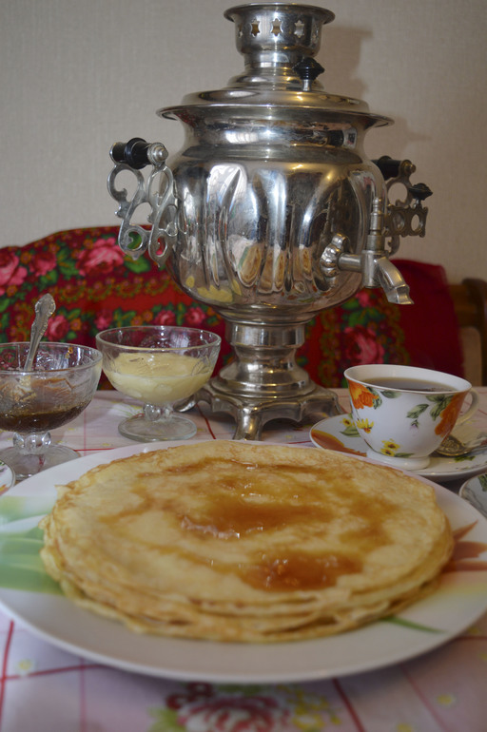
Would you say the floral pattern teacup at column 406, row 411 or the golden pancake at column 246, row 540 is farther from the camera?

the floral pattern teacup

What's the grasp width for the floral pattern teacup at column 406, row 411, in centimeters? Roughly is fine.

approximately 9 centimeters

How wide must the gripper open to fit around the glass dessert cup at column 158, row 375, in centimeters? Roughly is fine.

approximately 9 centimeters

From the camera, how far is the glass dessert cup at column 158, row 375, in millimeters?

approximately 820 millimeters

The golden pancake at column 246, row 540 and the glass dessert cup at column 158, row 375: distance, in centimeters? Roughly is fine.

approximately 27 centimeters

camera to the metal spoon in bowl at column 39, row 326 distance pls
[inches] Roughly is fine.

approximately 32 inches

